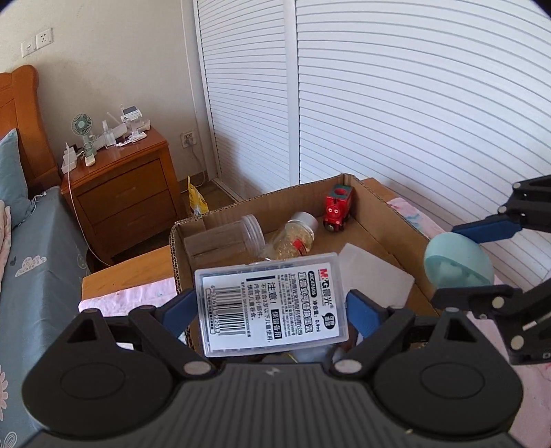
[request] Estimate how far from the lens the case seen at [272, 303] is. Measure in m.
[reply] The case seen at [272, 303] appears at a camera distance of 0.140 m.
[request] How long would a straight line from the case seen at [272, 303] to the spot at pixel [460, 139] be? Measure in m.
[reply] distance from the case seen at [272, 303] to the spot at pixel [460, 139] is roughly 0.456 m
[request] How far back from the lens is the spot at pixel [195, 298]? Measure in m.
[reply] The camera's distance to the spot at pixel [195, 298] comes out to 0.136 m.
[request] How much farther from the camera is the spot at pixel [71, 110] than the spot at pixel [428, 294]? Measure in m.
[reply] Depth-wise, the spot at pixel [71, 110] exceeds the spot at pixel [428, 294] by 0.575 m.
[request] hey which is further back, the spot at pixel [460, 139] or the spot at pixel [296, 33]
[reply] Between the spot at pixel [460, 139] and the spot at pixel [296, 33], the one lying at greater depth is the spot at pixel [296, 33].
